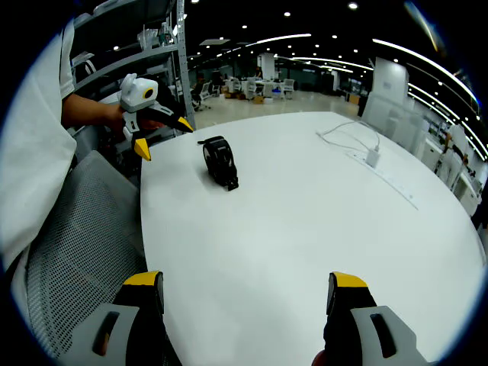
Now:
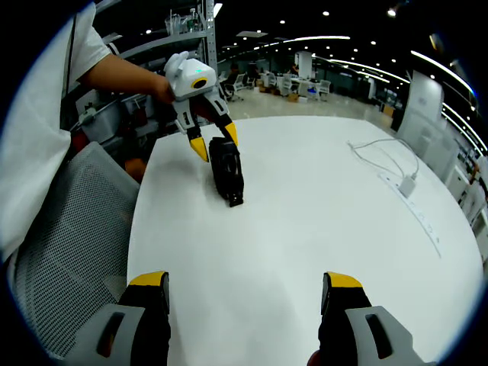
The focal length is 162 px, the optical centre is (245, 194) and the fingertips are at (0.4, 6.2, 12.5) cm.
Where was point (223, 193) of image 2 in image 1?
[221, 181]
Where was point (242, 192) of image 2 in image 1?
[236, 177]
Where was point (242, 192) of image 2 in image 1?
[236, 177]
